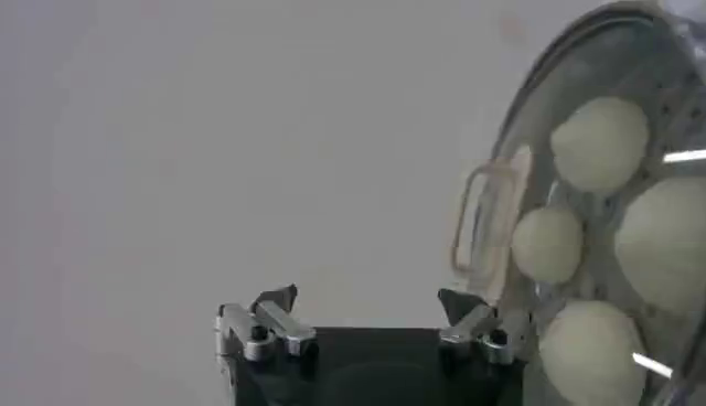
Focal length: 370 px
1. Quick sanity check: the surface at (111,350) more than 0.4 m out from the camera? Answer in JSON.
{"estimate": true}
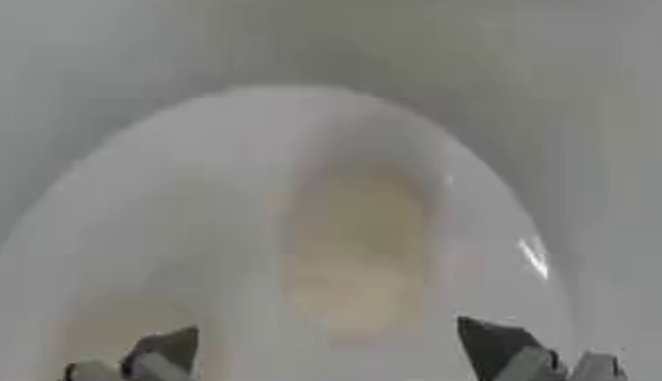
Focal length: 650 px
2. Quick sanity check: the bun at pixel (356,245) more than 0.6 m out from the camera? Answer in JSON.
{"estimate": false}
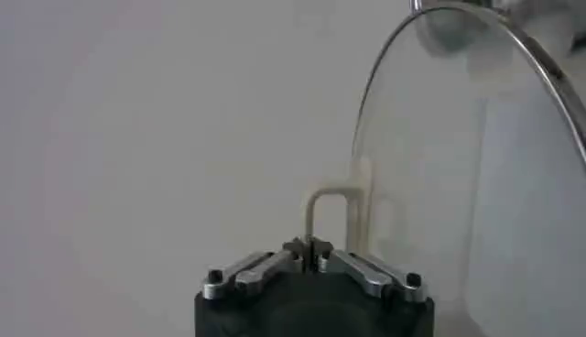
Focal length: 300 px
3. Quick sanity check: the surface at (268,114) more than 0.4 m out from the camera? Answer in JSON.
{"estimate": true}
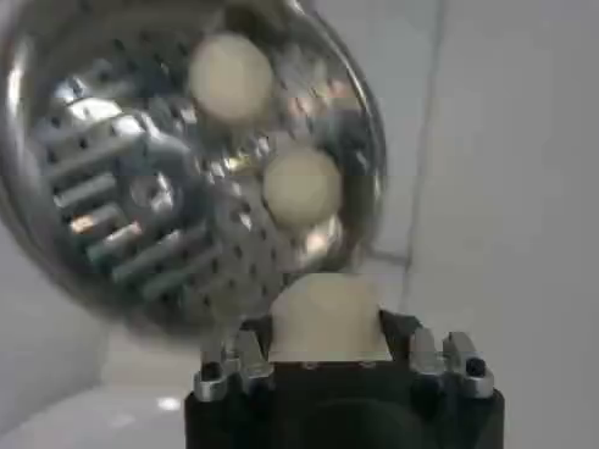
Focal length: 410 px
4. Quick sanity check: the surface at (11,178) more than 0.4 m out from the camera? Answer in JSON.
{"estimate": false}
